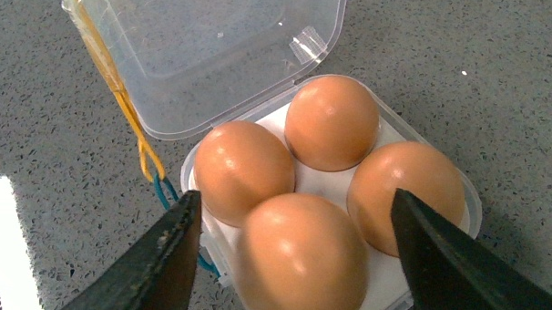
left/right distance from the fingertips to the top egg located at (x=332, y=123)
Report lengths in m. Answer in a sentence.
The off-center distance of the top egg located at (x=332, y=123) from the gripper centerline is 0.020 m to the right.

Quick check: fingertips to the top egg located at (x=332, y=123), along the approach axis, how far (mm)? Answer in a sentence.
The along-axis distance from the fingertips to the top egg located at (x=332, y=123) works out to 50 mm.

